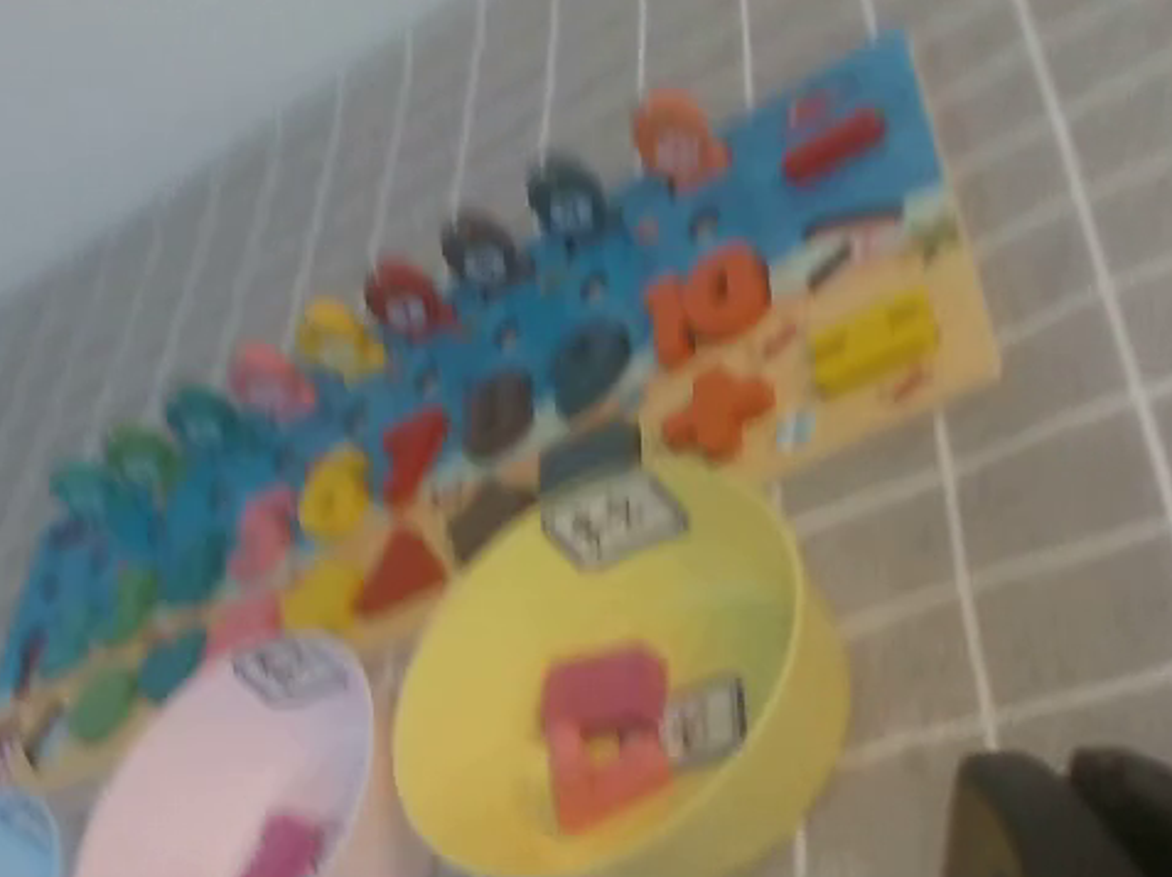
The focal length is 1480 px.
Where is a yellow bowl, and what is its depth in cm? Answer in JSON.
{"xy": [775, 706], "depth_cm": 31.1}
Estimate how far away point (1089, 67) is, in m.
0.42
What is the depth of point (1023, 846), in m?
0.10
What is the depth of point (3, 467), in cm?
81.7
